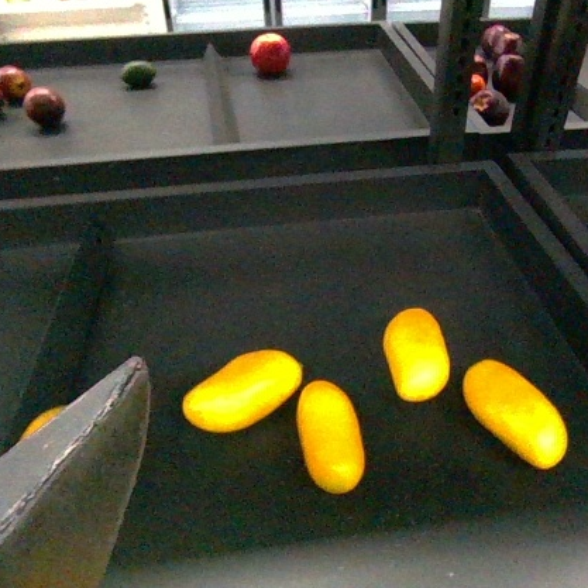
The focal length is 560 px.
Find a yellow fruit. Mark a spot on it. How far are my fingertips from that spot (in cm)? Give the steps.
Where the fingertips would meet: pixel (376, 382), depth ~ 10.0 cm
Yellow fruit: pixel (508, 405), depth ~ 52.4 cm
Forward = object depth - fingertip depth = 52.4 - 10.0 = 42.4 cm
Right of the fingertips ~ 15.7 cm
Down from the fingertips ~ 11.7 cm
Distance = sqrt(forward**2 + right**2 + down**2) = sqrt(42.4**2 + 15.7**2 + 11.7**2) = 46.7 cm
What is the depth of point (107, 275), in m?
0.783
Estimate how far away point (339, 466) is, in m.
0.491
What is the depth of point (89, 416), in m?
0.080
